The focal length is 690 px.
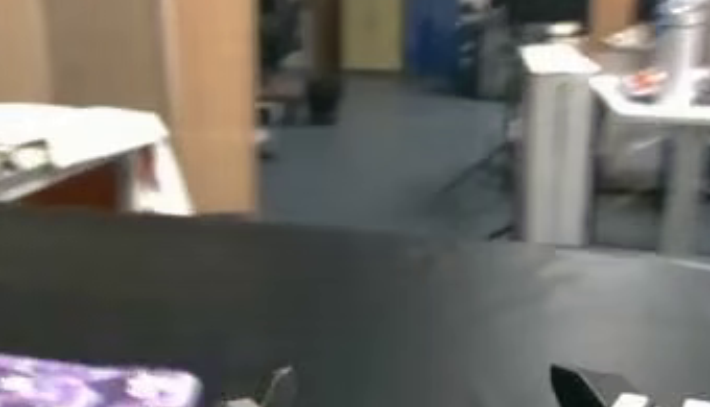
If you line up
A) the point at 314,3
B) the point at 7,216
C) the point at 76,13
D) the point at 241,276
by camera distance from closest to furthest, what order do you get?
the point at 241,276 → the point at 7,216 → the point at 76,13 → the point at 314,3

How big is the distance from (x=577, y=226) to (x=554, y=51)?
0.51 meters

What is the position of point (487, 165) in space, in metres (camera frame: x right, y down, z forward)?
(0.761, -0.215, 3.910)

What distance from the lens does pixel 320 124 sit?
5.27 meters

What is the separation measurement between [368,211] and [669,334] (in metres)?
2.80

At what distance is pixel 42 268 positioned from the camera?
25.08 inches

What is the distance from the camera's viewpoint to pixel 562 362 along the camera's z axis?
0.47 metres

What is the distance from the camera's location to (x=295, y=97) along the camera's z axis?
5450mm

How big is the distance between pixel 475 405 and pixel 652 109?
109.0 cm

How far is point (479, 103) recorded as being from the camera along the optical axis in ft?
20.04

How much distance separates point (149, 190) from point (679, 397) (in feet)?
3.89

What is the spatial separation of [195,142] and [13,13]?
2.524 ft

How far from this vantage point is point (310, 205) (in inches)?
133.87

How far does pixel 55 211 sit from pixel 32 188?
37.0cm

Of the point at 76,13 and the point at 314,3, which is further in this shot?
the point at 314,3

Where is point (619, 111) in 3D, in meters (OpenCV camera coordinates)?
(0.520, -0.181, 1.329)

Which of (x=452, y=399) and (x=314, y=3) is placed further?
(x=314, y=3)

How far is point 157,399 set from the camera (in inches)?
15.06

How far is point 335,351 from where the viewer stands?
1.591 feet

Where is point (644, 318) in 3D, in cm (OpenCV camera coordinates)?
(22.5, 8.9, 52.0)

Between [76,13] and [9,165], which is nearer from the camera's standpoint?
[9,165]

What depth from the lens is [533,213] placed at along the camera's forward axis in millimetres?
1359

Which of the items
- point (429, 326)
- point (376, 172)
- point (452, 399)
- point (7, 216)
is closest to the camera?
point (452, 399)
